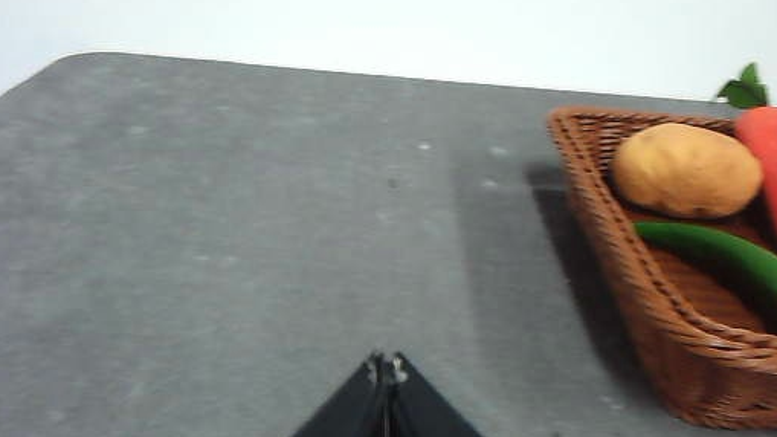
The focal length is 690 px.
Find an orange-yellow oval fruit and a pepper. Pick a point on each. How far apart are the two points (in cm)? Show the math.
Orange-yellow oval fruit: pixel (684, 168), depth ~ 45.3 cm
Pepper: pixel (757, 272), depth ~ 37.7 cm
Offset across the image ~ 6.4 cm
Depth offset = 45.3 - 37.7 = 7.6 cm
Straight-line distance = sqrt(offset across the image**2 + depth offset**2) = sqrt(6.4**2 + 7.6**2) = 9.9 cm
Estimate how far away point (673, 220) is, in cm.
48.1
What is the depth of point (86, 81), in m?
0.669
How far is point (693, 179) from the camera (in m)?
0.453
